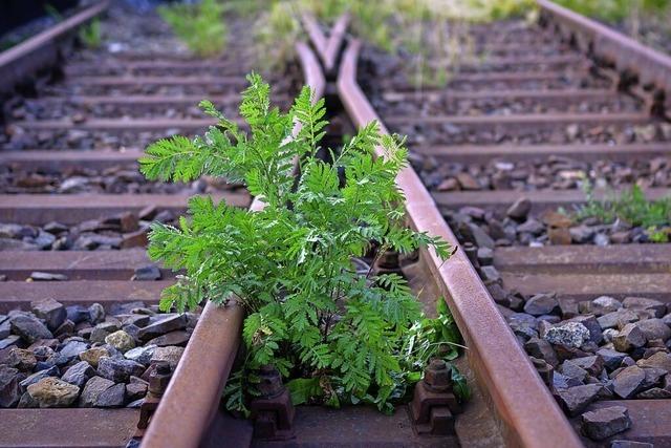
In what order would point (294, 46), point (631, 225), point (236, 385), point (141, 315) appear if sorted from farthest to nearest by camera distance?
point (294, 46), point (631, 225), point (141, 315), point (236, 385)

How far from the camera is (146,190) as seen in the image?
4746mm

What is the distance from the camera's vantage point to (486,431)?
219 centimetres

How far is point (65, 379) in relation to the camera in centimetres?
263

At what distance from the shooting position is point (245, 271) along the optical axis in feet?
8.20

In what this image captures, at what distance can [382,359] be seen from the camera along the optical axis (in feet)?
7.77

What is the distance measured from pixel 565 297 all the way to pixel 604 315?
0.21m

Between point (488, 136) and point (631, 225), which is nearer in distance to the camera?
point (631, 225)

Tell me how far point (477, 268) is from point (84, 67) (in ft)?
18.5

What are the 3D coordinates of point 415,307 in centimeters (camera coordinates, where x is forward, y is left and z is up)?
(237, -20, -21)

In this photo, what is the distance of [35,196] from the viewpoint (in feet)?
14.9

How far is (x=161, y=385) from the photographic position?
2275 millimetres

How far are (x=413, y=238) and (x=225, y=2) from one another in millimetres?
10177

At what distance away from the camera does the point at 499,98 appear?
22.1 ft

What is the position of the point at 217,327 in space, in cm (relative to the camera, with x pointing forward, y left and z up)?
(232, 29, -25)

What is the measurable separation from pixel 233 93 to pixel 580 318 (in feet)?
14.3

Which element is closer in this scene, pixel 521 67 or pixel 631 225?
pixel 631 225

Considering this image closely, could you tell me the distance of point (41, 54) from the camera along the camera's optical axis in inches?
288

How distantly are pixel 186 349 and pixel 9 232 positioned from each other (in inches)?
82.8

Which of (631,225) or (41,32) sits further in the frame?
(41,32)

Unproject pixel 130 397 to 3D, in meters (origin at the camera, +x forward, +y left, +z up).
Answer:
(2.53, 0.54, -0.46)

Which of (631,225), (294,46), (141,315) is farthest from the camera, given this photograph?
(294,46)

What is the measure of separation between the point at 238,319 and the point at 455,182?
2464mm
